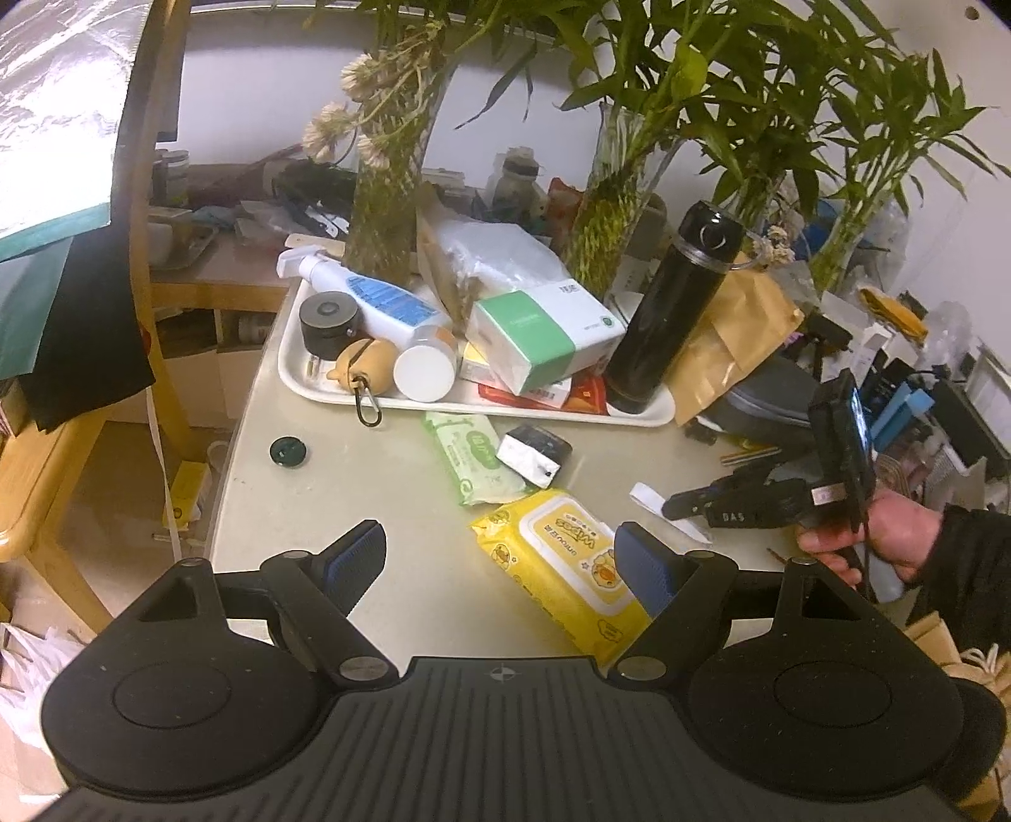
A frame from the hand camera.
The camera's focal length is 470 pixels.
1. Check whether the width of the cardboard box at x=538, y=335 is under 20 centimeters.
Yep
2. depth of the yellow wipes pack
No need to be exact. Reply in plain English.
As far as I can tell, the yellow wipes pack is 32 centimeters from the camera.
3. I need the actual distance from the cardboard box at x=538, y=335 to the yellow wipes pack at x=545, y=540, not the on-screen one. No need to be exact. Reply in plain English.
The straight-line distance between the cardboard box at x=538, y=335 and the yellow wipes pack at x=545, y=540 is 19 centimeters.
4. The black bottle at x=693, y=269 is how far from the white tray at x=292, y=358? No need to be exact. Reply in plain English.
The actual distance between the white tray at x=292, y=358 and the black bottle at x=693, y=269 is close to 39 centimeters.
